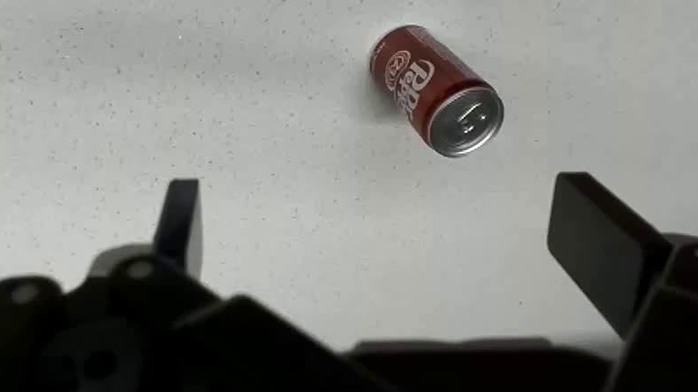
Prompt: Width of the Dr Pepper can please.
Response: Around 53 millimeters.

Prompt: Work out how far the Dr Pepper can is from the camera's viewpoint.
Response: Around 420 millimeters.

